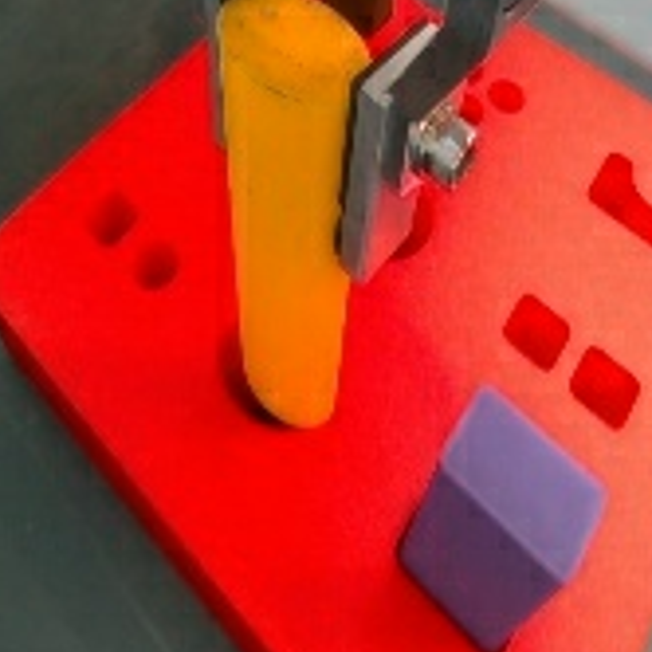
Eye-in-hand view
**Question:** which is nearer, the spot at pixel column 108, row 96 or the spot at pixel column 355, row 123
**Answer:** The spot at pixel column 355, row 123.

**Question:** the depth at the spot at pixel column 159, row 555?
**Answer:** 8.9 inches.

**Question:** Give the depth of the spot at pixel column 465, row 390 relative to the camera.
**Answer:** 8.2 inches.

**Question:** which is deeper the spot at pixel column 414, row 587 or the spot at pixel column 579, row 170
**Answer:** The spot at pixel column 579, row 170.

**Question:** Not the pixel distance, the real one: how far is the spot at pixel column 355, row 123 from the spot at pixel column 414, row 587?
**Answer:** 4.2 inches.

